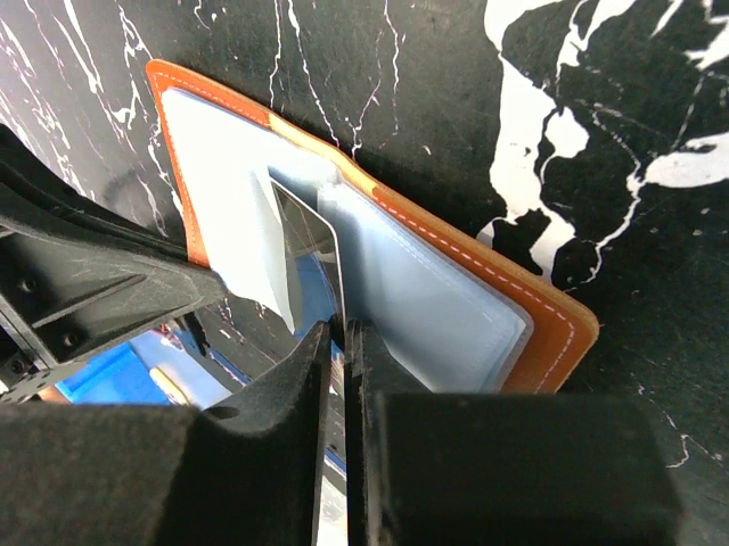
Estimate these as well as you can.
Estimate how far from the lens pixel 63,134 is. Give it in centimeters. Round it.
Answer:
Around 29 centimeters.
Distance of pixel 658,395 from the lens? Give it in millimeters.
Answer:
Around 96 millimeters.
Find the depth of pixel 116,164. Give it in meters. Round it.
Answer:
Somewhere near 0.25 meters.
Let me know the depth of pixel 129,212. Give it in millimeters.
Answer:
Approximately 289 millimeters.
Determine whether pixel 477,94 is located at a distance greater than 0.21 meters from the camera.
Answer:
No
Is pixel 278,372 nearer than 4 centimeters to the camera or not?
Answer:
No
